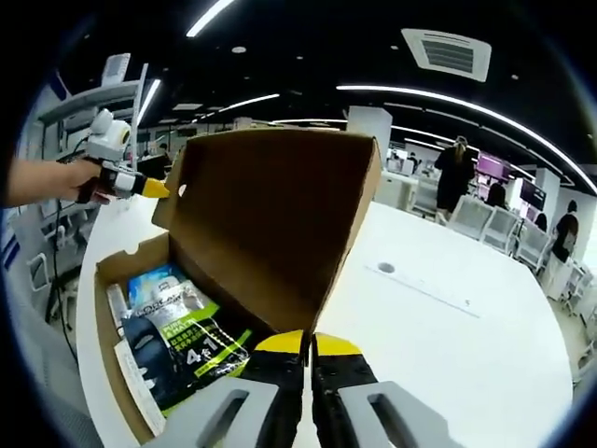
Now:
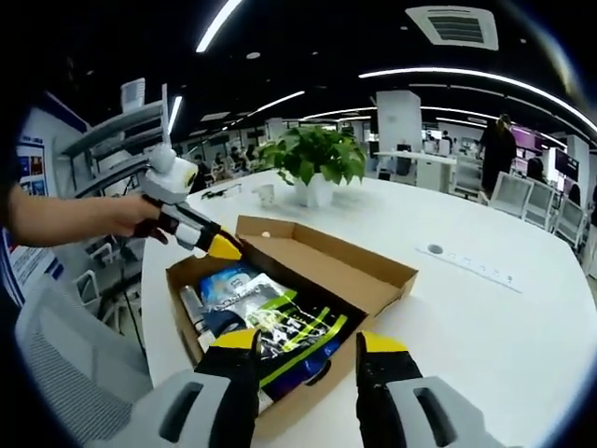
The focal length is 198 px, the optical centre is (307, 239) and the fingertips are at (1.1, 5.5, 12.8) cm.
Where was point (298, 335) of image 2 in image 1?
[214, 359]
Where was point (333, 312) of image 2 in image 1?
[254, 336]
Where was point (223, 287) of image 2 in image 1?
[150, 290]
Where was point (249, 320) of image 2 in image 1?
[164, 334]
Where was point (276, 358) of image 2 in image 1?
[190, 384]
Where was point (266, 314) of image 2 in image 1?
[183, 328]
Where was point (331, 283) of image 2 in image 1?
[252, 301]
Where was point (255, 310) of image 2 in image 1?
[172, 322]
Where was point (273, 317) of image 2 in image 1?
[190, 334]
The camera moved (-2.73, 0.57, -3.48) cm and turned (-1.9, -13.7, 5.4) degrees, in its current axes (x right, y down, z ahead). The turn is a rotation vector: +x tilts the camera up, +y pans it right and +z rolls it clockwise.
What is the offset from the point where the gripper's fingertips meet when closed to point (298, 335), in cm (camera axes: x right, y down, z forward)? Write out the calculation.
Same point in image 1: (214, 359)
Lens distortion: too large to triangulate
Depth by eye ≈ 18.6 cm
Right of the camera ≈ -0.9 cm
Down from the camera ≈ 9.8 cm
From the fingertips = (right, down, depth) − fingertips = (-0.9, 9.8, 18.6) − (1.1, 5.5, 12.8) = (-2.0, 4.3, 5.8) cm
Between the fingers? no
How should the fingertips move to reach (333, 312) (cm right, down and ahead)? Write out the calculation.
Same point in image 1: (254, 336)
Lens distortion: too large to triangulate
Depth by eye ≈ 20.6 cm
Right of the camera ≈ 2.9 cm
Down from the camera ≈ 7.9 cm
From the fingertips = (right, down, depth) − fingertips = (2.9, 7.9, 20.6) − (1.1, 5.5, 12.8) = (1.8, 2.4, 7.8) cm
Between the fingers? no
